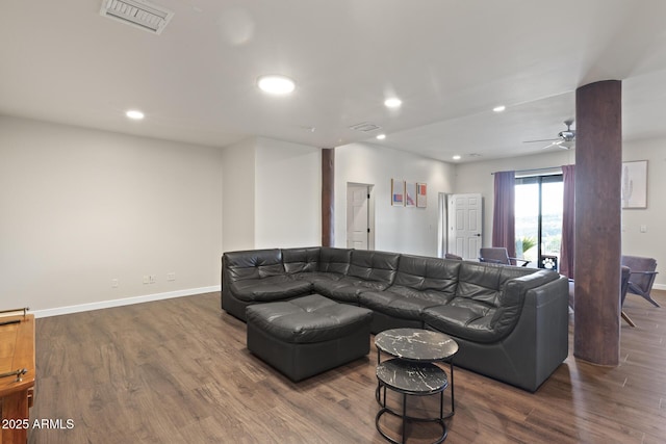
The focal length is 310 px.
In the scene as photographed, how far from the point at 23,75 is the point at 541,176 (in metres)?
8.87

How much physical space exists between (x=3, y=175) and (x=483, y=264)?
5.90 m

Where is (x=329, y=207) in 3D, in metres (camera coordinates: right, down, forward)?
(-0.07, -0.27, 5.68)

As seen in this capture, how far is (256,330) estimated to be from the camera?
2910 millimetres

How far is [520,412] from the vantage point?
2.11 metres

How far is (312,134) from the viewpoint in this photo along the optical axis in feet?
15.7

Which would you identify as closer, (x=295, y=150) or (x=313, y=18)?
(x=313, y=18)

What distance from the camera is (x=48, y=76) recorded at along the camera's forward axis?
2754 millimetres

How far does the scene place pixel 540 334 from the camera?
234 cm

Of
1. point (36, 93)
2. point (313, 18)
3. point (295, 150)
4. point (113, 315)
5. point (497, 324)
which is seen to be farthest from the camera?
point (295, 150)

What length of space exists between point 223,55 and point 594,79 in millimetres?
3161

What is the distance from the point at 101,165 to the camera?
181 inches

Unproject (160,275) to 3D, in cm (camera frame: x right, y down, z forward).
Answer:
(-285, 88, 514)

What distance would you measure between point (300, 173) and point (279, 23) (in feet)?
11.7

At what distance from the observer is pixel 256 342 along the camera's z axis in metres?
2.91

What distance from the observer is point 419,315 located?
2.98 metres

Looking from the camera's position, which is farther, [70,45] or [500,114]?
[500,114]

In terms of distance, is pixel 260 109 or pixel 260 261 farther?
pixel 260 261

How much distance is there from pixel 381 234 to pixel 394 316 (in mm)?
3531

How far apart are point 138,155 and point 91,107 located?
1.43 meters

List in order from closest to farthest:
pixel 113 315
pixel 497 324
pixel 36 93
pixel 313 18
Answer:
pixel 313 18
pixel 497 324
pixel 36 93
pixel 113 315

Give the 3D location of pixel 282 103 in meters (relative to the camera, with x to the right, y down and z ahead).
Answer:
(-0.56, -1.31, 3.42)

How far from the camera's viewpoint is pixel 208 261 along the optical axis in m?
5.67
